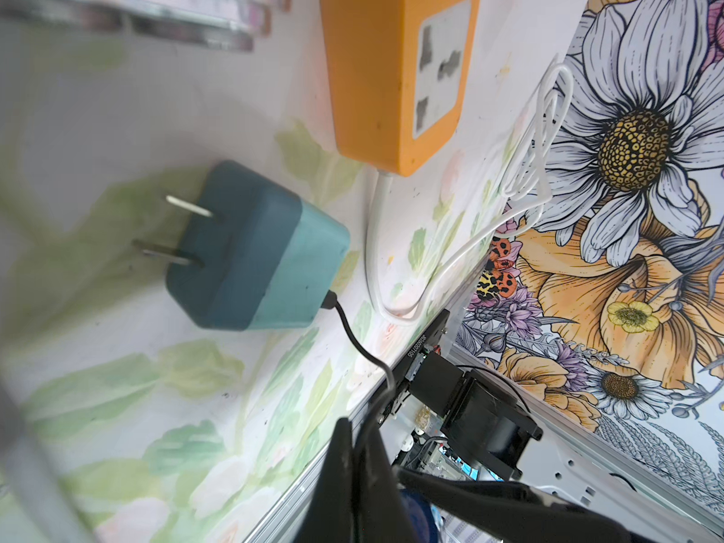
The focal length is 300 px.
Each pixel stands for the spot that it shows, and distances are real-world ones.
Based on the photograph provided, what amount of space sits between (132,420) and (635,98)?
612mm

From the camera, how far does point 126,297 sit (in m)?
0.082

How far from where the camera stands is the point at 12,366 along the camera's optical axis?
2.69 inches

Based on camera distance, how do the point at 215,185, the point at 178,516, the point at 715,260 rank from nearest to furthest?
the point at 215,185 → the point at 178,516 → the point at 715,260

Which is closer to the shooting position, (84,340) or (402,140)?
(84,340)

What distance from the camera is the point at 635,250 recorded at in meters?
0.486

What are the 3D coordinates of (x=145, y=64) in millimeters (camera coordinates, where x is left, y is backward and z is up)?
(46, -63, 41)

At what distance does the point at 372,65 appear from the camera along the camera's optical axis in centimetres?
9.0

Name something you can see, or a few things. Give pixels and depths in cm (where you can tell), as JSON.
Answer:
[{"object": "black cord", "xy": [356, 343]}, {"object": "teal charger block", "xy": [257, 249], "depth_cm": 8.4}, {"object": "orange power strip", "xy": [396, 80], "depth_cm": 8.9}]

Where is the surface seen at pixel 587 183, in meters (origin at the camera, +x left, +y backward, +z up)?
(-0.358, -0.487, 0.132)

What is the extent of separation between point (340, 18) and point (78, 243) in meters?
0.088

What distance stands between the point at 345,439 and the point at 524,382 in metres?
0.759

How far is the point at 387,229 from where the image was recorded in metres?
0.190

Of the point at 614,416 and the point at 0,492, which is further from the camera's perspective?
the point at 614,416

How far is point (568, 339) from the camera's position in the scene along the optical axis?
2.000ft

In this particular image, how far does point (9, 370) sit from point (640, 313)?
70.8 centimetres

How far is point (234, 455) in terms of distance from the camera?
0.162 metres

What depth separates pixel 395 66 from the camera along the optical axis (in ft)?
0.282
